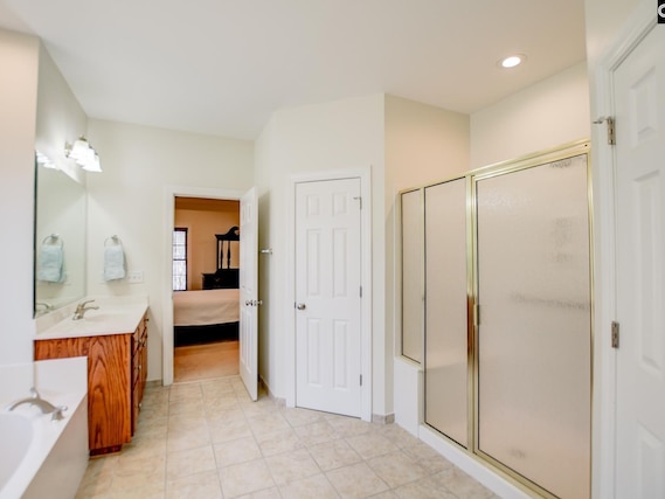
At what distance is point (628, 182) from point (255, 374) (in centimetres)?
297

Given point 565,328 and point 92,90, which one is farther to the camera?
point 92,90

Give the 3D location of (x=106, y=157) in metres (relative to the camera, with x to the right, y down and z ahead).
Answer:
(-2.30, -0.94, 3.30)

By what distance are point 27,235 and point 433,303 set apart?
106 inches

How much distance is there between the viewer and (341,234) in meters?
2.85

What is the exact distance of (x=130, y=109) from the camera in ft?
10.00

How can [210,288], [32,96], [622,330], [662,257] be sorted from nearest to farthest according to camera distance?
[662,257], [622,330], [32,96], [210,288]

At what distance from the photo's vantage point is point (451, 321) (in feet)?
7.48

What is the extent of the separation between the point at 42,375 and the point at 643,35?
10.8ft

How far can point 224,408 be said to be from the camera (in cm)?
295

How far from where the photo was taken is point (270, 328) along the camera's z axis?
322cm

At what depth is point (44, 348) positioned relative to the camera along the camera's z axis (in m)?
2.03

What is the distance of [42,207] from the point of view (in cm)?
216

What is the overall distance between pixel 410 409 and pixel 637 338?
1818mm

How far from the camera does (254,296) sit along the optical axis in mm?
3102

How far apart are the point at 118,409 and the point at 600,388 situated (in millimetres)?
2704

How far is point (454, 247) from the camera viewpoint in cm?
227

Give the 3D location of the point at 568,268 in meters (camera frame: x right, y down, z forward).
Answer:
(1.13, 0.09, 1.58)

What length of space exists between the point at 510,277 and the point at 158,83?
115 inches

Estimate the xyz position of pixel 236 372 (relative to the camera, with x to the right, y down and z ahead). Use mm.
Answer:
(-1135, 1450, 3858)

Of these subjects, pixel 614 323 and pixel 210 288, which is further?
pixel 210 288

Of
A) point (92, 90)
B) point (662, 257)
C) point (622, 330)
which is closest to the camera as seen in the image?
point (662, 257)
